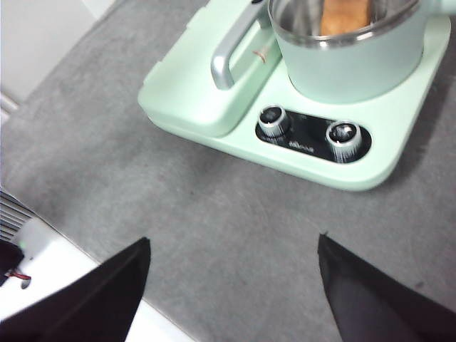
- Determine the lateral and vertical displacement of the end effector required to align it with the steamer in the gripper's frame.
- right by 4.4 in, then up by 2.2 in
- How far does the hand need to go straight ahead to be even with the steamer?
- 8.8 in
- Looking at this frame, how far are the fingertips from the orange-brown potato?
- 11.5 in
